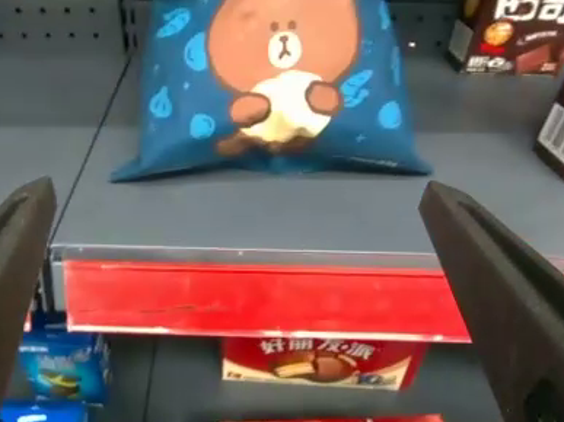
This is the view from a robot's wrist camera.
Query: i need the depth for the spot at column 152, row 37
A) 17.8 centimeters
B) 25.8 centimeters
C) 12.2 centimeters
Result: B) 25.8 centimeters
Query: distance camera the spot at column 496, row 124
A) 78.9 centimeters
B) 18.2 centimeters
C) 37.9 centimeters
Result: C) 37.9 centimeters
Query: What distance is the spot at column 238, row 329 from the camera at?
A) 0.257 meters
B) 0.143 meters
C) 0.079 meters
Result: A) 0.257 meters
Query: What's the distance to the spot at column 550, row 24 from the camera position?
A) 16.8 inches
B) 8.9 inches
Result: A) 16.8 inches
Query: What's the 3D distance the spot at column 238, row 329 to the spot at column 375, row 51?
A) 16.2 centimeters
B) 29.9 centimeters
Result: A) 16.2 centimeters
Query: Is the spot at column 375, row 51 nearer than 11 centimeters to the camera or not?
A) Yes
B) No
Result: B) No
